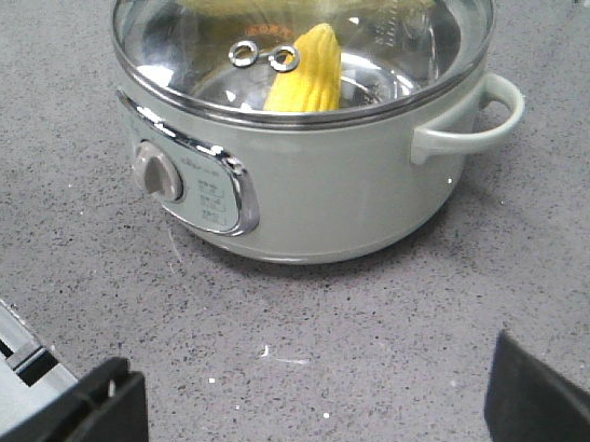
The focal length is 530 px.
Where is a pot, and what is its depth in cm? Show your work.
Position in the image: (296, 188)
Edges: (128, 131), (510, 131)
Size in pixels = 510 - 128 = 382 px
Real size ≈ 22.1 cm
Depth = focal length · real size / size in pixels = 530 · 22.1 / 382 = 30.7 cm
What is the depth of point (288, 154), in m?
0.282
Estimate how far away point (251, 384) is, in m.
0.326
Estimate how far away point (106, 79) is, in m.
0.533
